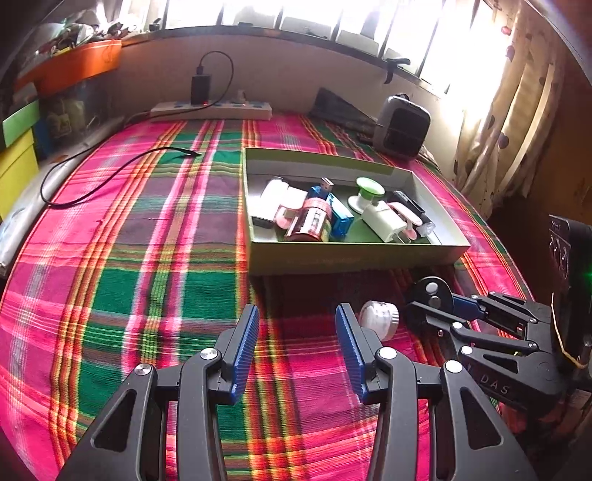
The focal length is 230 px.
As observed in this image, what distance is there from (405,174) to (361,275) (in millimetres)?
203

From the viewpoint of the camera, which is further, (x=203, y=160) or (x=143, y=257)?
(x=203, y=160)

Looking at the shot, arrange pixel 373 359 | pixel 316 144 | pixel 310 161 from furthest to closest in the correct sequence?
pixel 316 144, pixel 310 161, pixel 373 359

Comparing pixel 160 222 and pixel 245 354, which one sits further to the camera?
pixel 160 222

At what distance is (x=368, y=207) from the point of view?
227mm

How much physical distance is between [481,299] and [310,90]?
56.3 cm

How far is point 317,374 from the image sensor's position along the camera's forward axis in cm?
12.7

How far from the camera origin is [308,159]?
0.838 ft

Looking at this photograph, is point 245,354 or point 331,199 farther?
point 331,199

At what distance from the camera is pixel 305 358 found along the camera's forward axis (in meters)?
0.13

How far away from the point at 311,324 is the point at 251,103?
0.48 meters

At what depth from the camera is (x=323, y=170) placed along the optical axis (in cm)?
26.9

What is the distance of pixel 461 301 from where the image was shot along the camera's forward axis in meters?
0.15

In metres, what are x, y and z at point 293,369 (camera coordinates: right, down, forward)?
(-0.001, 0.072, 0.127)

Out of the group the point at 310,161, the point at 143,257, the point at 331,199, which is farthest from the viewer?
the point at 310,161

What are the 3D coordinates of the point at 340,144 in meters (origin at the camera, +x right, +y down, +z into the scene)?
(0.087, -0.205, 0.399)

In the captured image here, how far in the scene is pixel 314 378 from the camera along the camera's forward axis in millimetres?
125

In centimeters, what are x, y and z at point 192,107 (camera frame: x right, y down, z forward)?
(-20.7, -28.8, 35.6)

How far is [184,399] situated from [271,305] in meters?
0.10

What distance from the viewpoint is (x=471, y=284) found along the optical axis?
0.22 meters

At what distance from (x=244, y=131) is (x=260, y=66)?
234mm

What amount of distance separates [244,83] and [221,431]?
0.61m

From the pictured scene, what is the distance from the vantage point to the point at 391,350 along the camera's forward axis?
3.03 inches
